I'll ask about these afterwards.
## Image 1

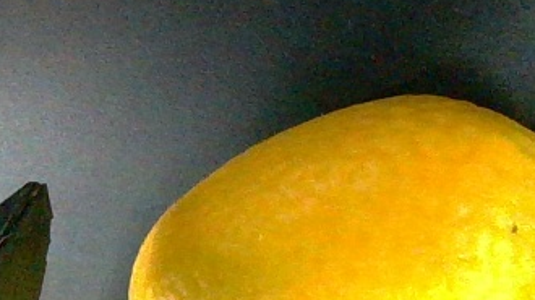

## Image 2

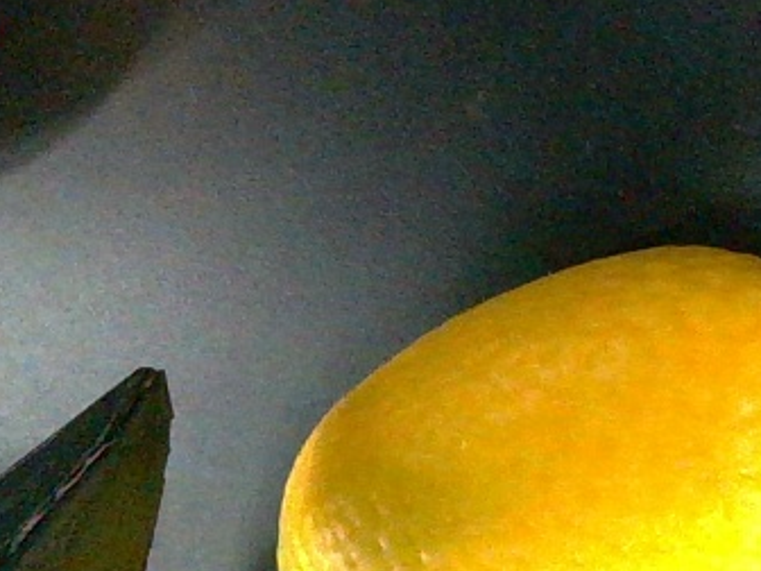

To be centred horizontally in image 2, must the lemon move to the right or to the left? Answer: left
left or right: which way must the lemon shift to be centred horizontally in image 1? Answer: left
